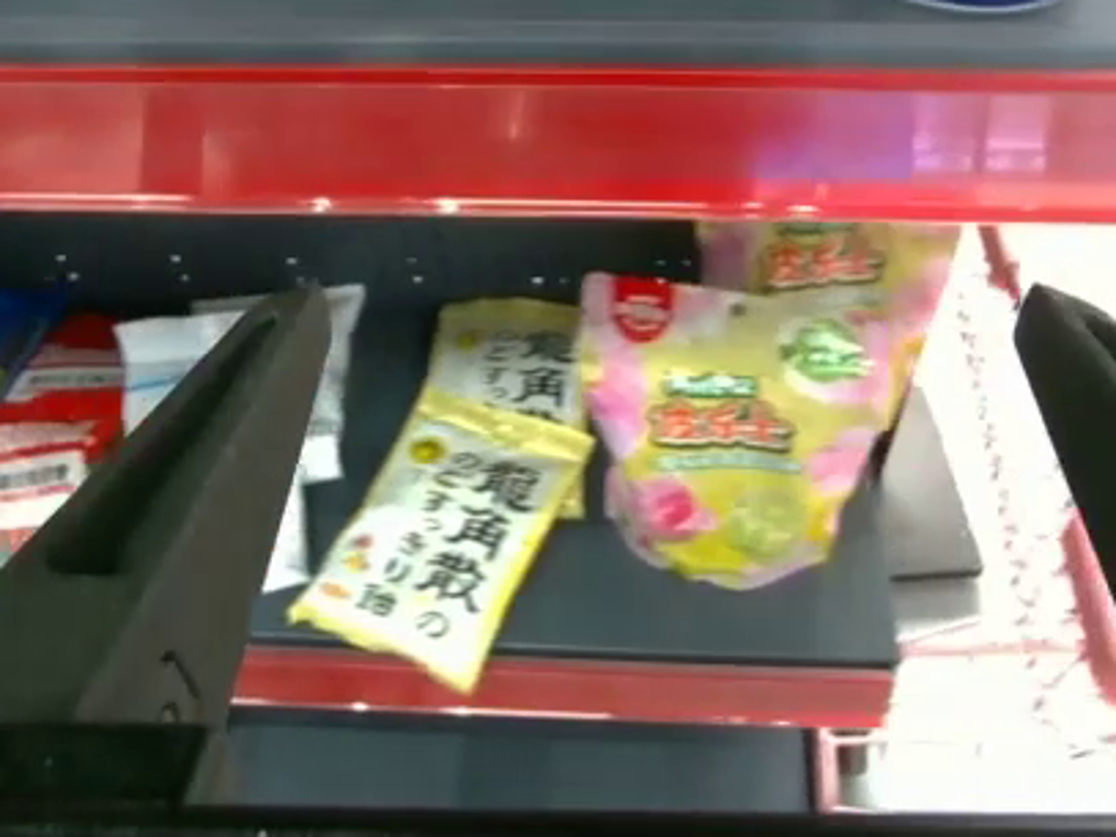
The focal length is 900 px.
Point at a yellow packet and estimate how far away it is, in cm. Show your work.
Position in the image: (429, 558)
Opposite edges: (380, 649), (500, 412)
Apparent size = sqrt((500 - 380)^2 + (649 - 412)^2) = 266 px
Real size: about 18.3 cm
Depth = focal length * real size / apparent size = 900 * 18.3 / 266 = 61.9 cm
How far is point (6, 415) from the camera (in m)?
0.651
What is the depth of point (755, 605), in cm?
59.1
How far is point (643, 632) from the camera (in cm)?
57.4
